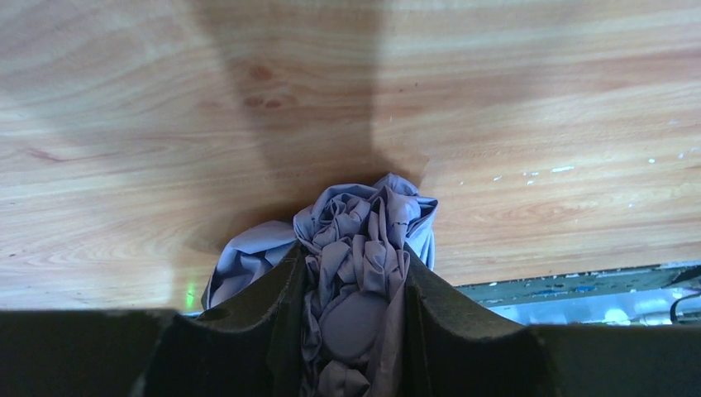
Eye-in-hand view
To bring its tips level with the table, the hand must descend 19 mm.
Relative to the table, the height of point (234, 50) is 0 mm.
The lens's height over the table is 70 mm.
